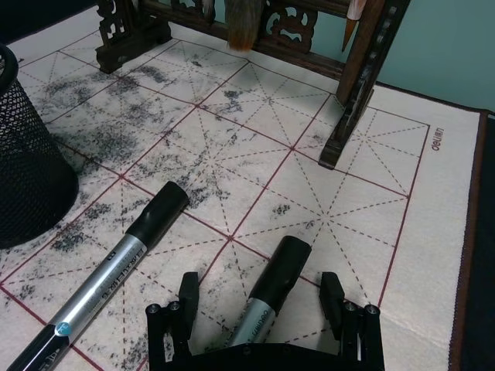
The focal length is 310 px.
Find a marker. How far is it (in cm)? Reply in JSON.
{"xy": [49, 347], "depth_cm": 15.2}
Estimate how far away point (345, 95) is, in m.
0.247
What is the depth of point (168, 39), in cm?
37.0
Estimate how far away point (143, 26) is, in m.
0.332
